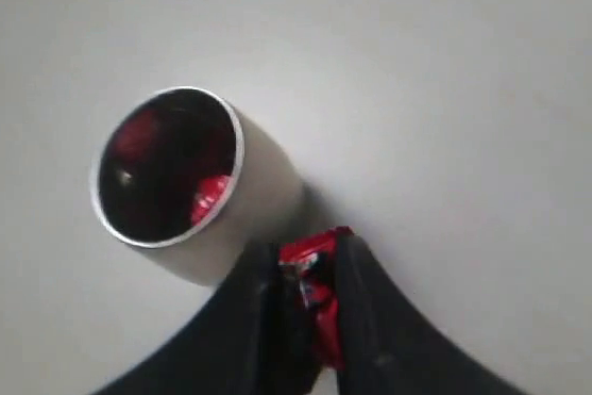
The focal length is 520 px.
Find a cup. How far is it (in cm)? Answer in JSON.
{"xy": [191, 183], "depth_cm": 25.1}
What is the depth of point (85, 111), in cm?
34.3
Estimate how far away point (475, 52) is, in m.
0.27
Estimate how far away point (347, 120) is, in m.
0.27
